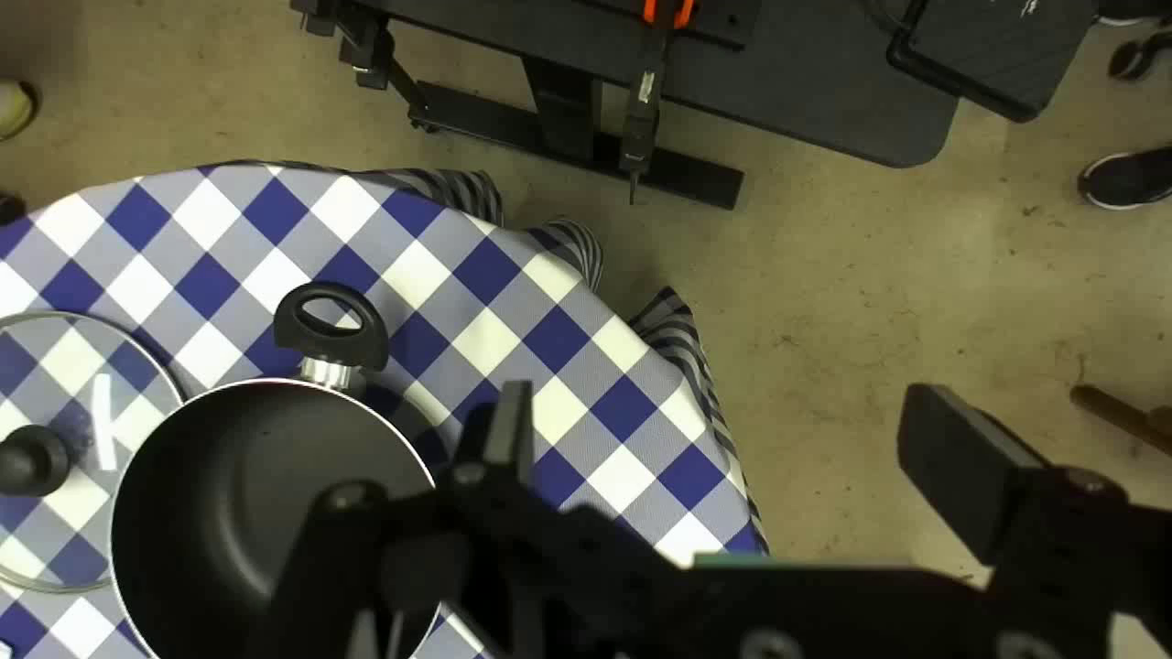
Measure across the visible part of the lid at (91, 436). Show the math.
Physical size ≈ 23.5 cm
Edges: (91, 318), (91, 588)
Size in the image = 588 - 318 = 270 px
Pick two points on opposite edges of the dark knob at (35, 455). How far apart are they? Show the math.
Physical size ≈ 5.5 cm
Edges: (35, 426), (35, 495)
Size in the image = 495 - 426 = 69 px
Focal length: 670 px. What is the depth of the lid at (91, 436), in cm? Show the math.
Depth = focal length · physical size / size in the image = 670 · 23.5 / 270 = 58.3 cm
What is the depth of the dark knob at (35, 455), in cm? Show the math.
Depth = focal length · physical size / size in the image = 670 · 5.5 / 69 = 53.4 cm
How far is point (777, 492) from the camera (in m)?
1.29
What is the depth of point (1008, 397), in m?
1.27
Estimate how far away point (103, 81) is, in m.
1.26
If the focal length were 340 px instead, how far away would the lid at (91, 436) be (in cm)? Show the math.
Depth = focal length · physical size / size in the image = 340 · 23.5 / 270 = 29.6 cm
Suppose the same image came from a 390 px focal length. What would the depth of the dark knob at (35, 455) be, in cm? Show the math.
Depth = focal length · physical size / size in the image = 390 · 5.5 / 69 = 31.1 cm
